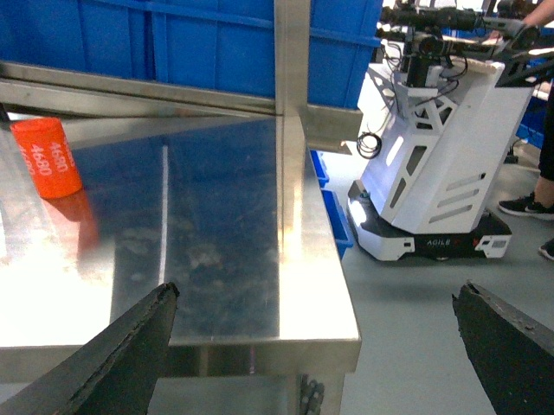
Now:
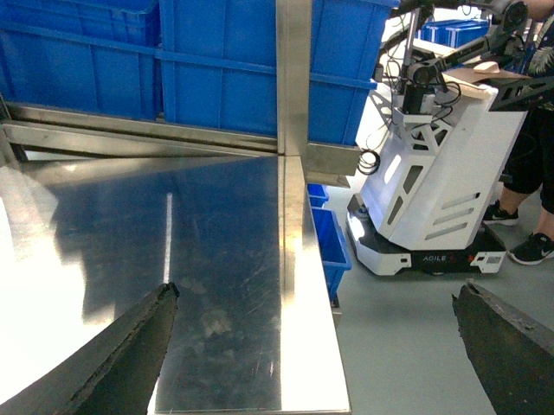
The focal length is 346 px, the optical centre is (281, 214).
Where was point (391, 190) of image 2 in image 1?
[394, 172]
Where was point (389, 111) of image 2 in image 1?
[390, 93]
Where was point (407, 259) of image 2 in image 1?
[410, 244]
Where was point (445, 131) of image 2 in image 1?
[449, 109]
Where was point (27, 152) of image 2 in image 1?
[9, 113]
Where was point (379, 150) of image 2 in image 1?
[381, 134]
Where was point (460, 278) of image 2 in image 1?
[464, 264]
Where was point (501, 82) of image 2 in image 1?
[508, 56]
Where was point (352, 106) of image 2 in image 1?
[355, 65]
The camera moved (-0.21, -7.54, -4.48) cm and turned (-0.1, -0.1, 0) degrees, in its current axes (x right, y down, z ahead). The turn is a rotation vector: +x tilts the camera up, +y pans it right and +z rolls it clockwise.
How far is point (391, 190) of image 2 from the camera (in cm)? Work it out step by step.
Same point in image 1: (394, 172)
Lens distortion: small
With the camera's turn undone = (394, 172) rotated by (0.1, 0.1, 0) degrees = (395, 171)
Disparity in y = 171 - 190 = -19 px
Pixels from centre = 171 - 214 = -43 px
Depth = (focal length × move down - pixels from centre × move ahead) / disparity = (346 × (-7.54) - (-43) × (-4.48)) / (-19) = (-2608.84 - 192.64) / (-19) = -2801.48 / (-19) = 147.4 cm
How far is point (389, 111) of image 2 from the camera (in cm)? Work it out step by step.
Same point in image 1: (390, 93)
Lens distortion: small
With the camera's turn undone = (390, 93) rotated by (0.1, 0.1, 0) degrees = (391, 92)
Disparity in y = 92 - 111 = -19 px
Pixels from centre = 92 - 214 = -122 px
Depth = (focal length × move down - pixels from centre × move ahead) / disparity = (346 × (-7.54) - (-122) × (-4.48)) / (-19) = (-2608.84 - 546.56) / (-19) = -3155.4 / (-19) = 166.1 cm
